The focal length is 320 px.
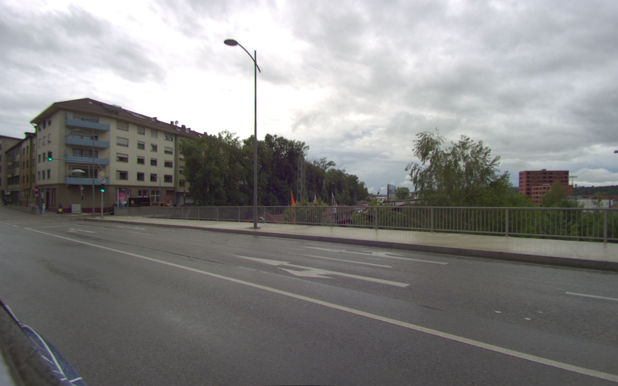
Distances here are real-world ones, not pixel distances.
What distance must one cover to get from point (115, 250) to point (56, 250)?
129 inches

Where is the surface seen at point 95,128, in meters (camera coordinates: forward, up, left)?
(57.57, 11.03, 37.41)

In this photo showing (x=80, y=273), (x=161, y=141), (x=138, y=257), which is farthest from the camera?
(x=161, y=141)

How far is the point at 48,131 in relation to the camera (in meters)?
55.3

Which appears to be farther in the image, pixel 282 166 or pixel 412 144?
pixel 282 166

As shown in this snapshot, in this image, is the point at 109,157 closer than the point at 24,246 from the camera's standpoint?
No

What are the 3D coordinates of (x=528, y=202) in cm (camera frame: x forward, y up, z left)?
(1714, -55, -1194)

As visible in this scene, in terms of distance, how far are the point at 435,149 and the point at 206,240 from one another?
1421 cm

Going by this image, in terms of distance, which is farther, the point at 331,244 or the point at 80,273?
the point at 331,244

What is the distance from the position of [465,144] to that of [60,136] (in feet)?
188

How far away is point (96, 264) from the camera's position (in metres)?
9.99

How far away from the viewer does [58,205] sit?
49.8 m

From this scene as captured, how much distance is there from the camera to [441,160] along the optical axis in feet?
59.6

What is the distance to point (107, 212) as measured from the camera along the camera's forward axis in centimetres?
5478

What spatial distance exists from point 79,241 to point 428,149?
21.2 meters

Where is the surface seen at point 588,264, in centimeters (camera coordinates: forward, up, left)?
(727, -160, -644)

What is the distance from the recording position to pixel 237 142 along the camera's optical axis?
206 feet

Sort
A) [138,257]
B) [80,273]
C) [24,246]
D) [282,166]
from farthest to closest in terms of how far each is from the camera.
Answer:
1. [282,166]
2. [24,246]
3. [138,257]
4. [80,273]

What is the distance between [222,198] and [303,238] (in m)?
40.4

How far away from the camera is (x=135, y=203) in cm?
6033

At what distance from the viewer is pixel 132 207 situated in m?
53.6

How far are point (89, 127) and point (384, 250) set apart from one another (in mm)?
58556

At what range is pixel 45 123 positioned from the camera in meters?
53.3
